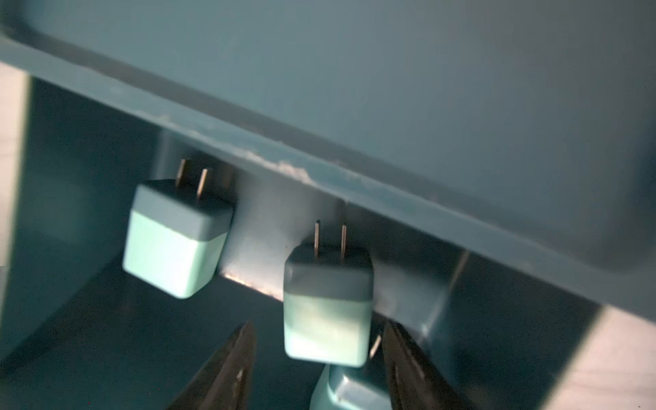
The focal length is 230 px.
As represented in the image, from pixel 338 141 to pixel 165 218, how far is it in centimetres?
9.3

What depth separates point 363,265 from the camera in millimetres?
102

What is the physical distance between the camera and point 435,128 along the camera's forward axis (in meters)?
0.049

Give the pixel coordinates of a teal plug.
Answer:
[326,305]

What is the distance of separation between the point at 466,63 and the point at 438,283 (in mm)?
102

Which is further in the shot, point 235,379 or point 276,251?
point 276,251

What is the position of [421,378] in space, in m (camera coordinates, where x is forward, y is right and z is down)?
(0.066, 0.029, 0.046)

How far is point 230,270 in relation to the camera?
13.1cm

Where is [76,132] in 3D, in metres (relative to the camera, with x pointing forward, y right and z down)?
(0.094, -0.101, -0.028)

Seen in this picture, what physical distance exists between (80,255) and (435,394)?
158mm

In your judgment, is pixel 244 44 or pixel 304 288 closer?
pixel 244 44

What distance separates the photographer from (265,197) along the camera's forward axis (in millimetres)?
124

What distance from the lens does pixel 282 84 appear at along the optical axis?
51 millimetres

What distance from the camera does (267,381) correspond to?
0.377ft

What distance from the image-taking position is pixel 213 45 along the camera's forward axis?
52 millimetres

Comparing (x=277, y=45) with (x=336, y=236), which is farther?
(x=336, y=236)

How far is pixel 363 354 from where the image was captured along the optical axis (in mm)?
102

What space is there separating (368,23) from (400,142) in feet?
0.081
